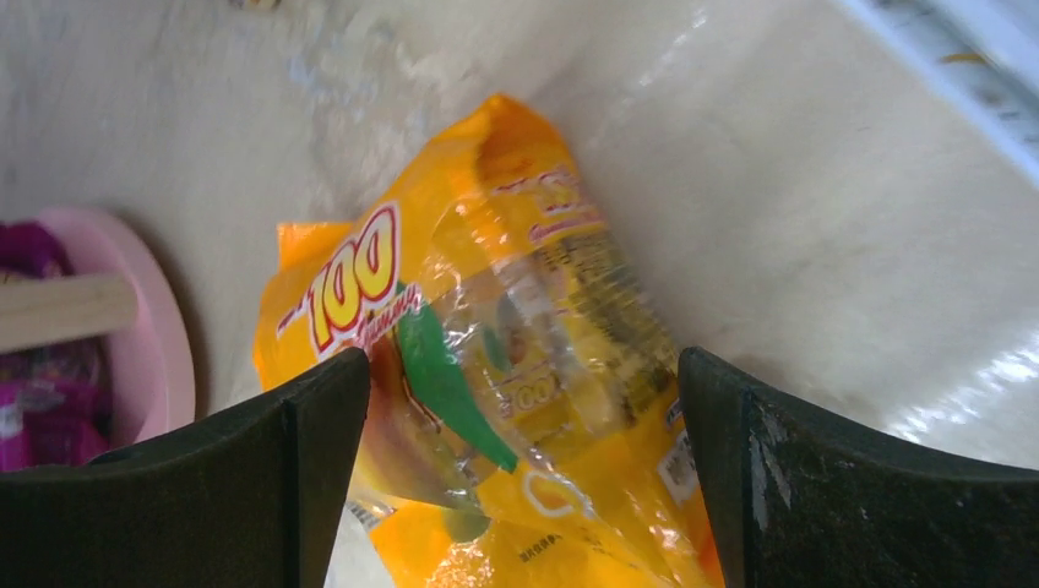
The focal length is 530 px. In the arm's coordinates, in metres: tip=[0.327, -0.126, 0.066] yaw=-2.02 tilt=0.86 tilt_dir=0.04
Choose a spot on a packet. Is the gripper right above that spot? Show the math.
Packet: pixel (525, 489)
Going straight down, the gripper lands at: (523, 357)
Offset right in the image ≈ 0.010 m
Offset up in the image ≈ -0.030 m
Image right, in the arm's axes = (cos(yaw), sin(yaw)) = (cos(-2.02), sin(-2.02)) = (-0.434, -0.901)
Image up, in the arm's axes = (-sin(yaw), cos(yaw)) = (0.901, -0.434)
Move = offset right × image right + offset up × image up = 0.010 × (-0.434, -0.901) + (-0.030) × (0.901, -0.434) = (-0.031, 0.004) m
Target = tip + move = (0.327, -0.126) + (-0.031, 0.004) = (0.296, -0.122) m
Distance to move = √((-0.031)² + 0.004²) = 0.031 m
Lined up (within 0.02 m)? 0.031 ≥ 0.02, so no
